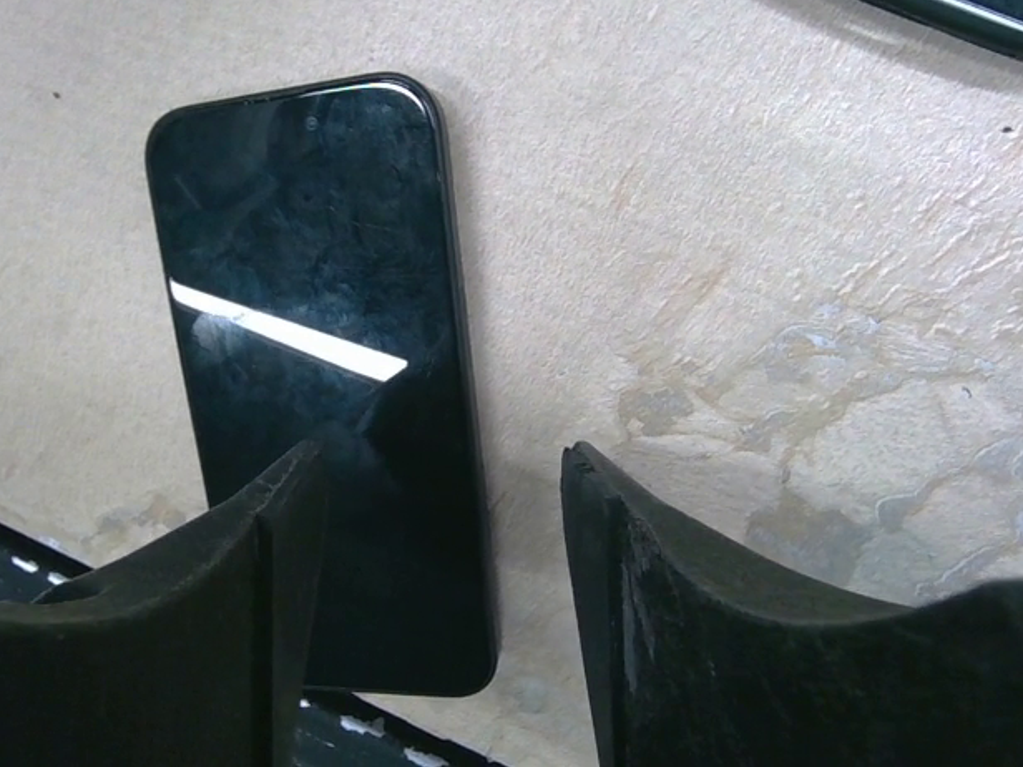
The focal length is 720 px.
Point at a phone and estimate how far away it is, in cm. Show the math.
Position in the image: (299, 173)
Edge pixels: (284, 89), (385, 690)
Size in the image = √((385 - 284)² + (690 - 89)²) = 609 px
Real size ≈ 14.5 cm
Depth = focal length · real size / size in the image = 720 · 14.5 / 609 = 17.1 cm
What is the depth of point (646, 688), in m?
0.09
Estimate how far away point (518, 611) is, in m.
0.18
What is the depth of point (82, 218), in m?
0.18
